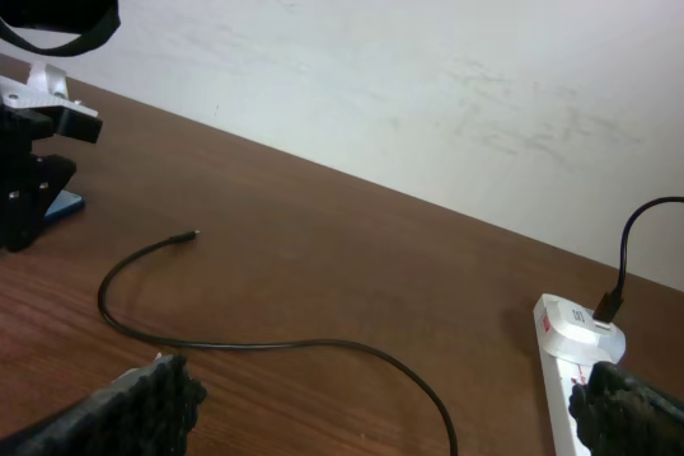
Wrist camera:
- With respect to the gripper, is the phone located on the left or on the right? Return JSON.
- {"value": "left"}
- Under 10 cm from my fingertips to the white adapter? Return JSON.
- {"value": false}
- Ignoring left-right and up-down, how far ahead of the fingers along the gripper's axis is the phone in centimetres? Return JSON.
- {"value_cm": 28.0}
